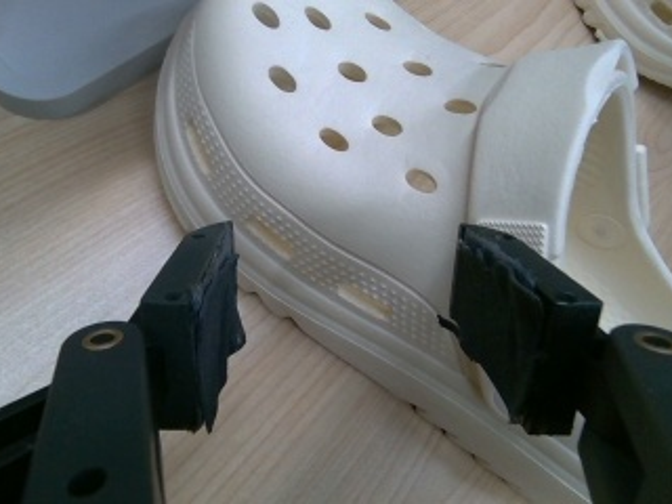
From where this photo was taken, how far away is the surface at x=360, y=200?
~131 mm
Distance from camera to the surface at x=135, y=240 minus distance to the surface at x=528, y=244: what is it?
~68 mm
Let me know the depth of the surface at x=610, y=446.
~70 mm
depth from camera for the surface at x=416, y=68
~154 mm
How far from the camera would you say the surface at x=362, y=473 is?
~166 mm
How far back from the lens is the surface at x=431, y=43?
~166 mm
